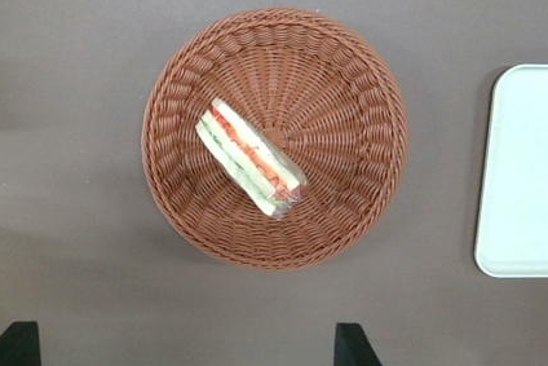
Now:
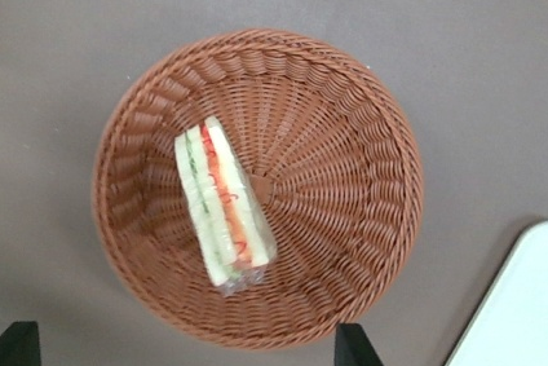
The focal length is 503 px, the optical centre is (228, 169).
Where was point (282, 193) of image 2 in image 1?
[292, 134]
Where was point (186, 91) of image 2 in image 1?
[188, 88]
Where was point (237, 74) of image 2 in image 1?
[220, 59]
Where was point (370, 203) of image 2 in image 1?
[363, 113]
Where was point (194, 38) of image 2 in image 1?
[178, 46]
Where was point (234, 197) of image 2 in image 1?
[256, 148]
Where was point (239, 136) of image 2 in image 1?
[242, 104]
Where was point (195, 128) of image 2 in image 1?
[207, 112]
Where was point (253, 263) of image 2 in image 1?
[289, 188]
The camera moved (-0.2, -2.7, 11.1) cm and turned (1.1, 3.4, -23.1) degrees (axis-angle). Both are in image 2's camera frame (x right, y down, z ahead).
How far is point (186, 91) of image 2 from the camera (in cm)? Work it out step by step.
In image 1: (188, 88)
Lens distortion: small
Corrected for the turn = (188, 88) rotated by (-1.1, -3.4, 23.1) degrees = (192, 82)
Disparity in y = 82 - 91 = -9 px, too small to triangulate
Depth by eye ~ 46.5 cm
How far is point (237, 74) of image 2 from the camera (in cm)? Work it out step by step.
In image 1: (220, 59)
Lens distortion: small
Corrected for the turn = (220, 59) rotated by (-1.1, -3.4, 23.1) degrees = (233, 69)
Disparity in y = 69 - 74 = -5 px, too small to triangulate
Depth by eye ~ 46.4 cm
